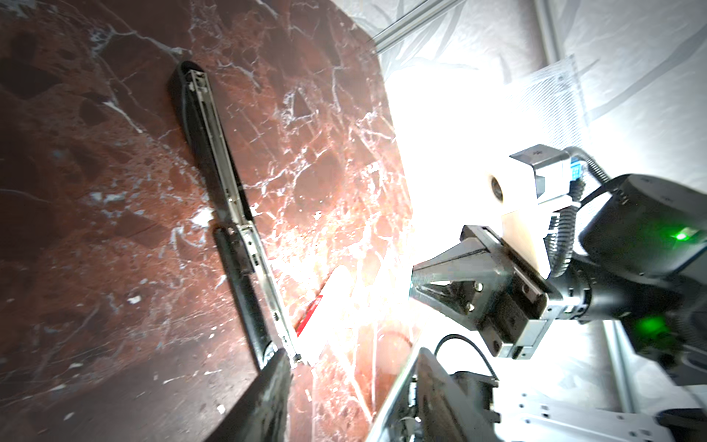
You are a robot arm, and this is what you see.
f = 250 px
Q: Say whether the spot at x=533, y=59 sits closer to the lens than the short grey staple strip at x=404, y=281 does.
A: no
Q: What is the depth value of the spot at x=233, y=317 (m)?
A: 0.238
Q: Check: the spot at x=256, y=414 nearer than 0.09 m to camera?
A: yes
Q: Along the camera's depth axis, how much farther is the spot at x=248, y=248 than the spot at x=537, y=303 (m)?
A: 0.057
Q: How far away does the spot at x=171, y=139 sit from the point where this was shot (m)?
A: 0.222
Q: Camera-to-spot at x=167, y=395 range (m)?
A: 0.186
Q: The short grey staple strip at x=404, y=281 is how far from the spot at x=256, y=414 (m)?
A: 0.159
